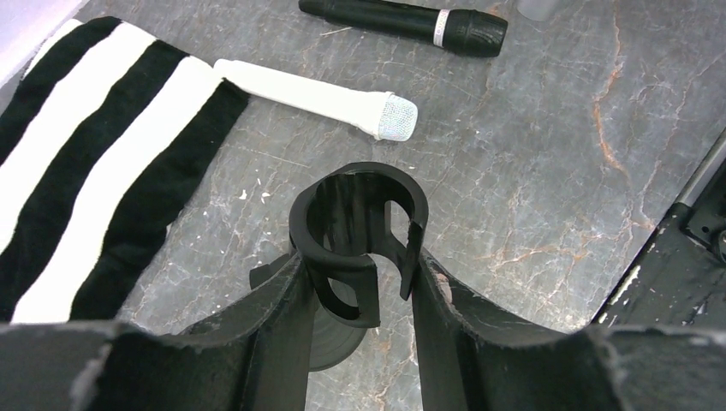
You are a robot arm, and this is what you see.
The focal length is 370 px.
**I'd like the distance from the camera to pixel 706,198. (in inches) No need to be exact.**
It's 14 in away.

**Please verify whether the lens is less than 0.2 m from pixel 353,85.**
nope

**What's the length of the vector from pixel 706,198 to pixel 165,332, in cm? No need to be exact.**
Straight line: 55 cm.

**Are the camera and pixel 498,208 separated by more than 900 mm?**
nope

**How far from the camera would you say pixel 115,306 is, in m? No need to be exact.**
Estimated at 0.37 m.

